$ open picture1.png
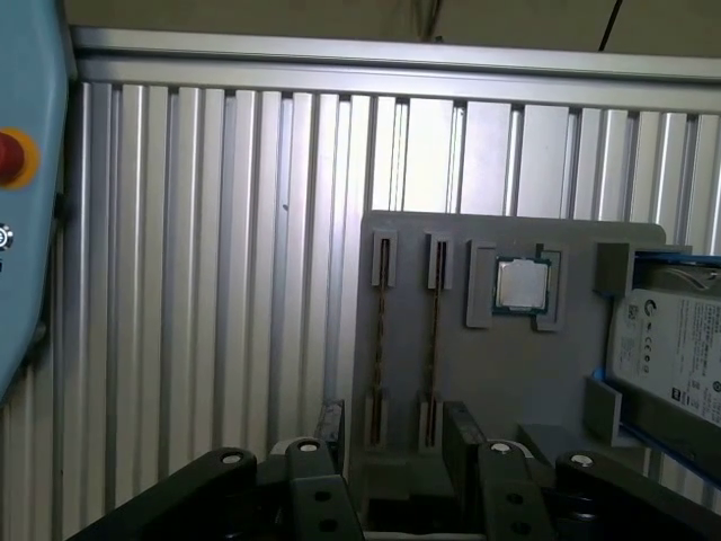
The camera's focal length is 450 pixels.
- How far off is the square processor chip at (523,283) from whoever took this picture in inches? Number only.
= 11.4
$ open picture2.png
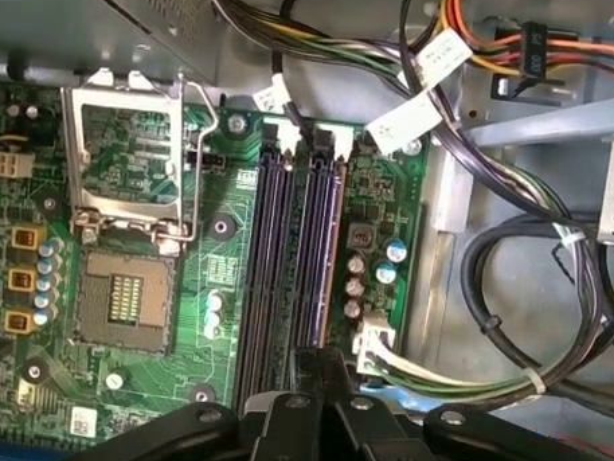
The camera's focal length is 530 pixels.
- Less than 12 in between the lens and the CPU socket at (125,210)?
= Yes
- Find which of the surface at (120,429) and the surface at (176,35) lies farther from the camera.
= surface at (120,429)
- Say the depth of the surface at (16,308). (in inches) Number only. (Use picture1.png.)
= 10.9
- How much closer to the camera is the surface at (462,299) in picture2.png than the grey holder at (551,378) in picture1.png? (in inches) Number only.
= 2.6
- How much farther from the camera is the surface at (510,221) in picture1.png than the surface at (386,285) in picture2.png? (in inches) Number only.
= 2.9
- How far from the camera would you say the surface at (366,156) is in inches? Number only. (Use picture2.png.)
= 8.7
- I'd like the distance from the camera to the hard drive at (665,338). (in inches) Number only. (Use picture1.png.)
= 9.6
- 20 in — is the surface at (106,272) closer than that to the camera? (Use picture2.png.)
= Yes
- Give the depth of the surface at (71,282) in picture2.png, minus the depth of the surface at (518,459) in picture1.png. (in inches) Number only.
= 5.1
